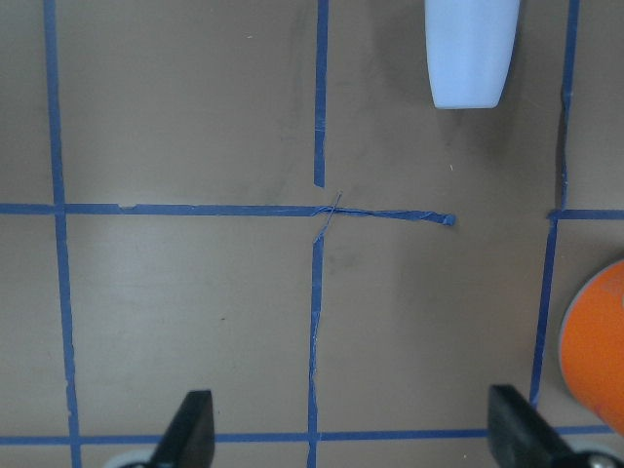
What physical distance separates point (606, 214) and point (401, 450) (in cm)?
32.2

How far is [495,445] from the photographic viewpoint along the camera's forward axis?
14.0cm

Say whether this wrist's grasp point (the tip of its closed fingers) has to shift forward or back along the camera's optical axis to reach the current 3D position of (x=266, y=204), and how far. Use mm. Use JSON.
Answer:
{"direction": "forward", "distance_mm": 273}

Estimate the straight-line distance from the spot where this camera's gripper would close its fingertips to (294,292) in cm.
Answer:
28.8

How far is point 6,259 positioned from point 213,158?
0.719 ft

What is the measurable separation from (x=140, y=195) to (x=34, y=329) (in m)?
0.17

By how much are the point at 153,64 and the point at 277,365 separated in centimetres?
30.9

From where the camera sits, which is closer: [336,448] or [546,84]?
[546,84]

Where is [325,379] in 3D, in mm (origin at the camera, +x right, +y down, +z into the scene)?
(12, 147, 463)

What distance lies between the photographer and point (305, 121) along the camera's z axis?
0.42 meters

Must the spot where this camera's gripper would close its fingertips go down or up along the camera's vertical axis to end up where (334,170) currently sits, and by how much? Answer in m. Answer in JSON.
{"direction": "up", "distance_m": 0.120}

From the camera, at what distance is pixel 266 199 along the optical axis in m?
0.43

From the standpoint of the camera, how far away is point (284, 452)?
1.550 ft

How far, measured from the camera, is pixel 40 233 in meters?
0.43

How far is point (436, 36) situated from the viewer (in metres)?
0.37

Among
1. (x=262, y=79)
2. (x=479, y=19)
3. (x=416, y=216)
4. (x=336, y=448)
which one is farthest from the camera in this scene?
(x=336, y=448)

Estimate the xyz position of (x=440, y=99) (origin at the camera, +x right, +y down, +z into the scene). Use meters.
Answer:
(0.108, -0.116, 0.386)

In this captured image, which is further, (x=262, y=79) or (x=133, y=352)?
(x=133, y=352)

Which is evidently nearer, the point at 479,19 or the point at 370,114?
the point at 479,19

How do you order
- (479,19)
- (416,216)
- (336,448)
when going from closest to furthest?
(479,19) < (416,216) < (336,448)

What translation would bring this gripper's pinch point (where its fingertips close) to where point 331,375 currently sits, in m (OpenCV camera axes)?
(0.006, 0.085, 0.302)

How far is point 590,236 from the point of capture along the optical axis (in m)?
0.46

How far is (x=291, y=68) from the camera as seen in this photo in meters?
0.42

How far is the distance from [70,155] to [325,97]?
0.24 m

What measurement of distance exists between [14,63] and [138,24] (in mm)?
117

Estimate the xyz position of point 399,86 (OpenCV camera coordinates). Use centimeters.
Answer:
(8.0, -14.0, 42.4)

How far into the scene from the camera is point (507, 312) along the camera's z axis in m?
0.46
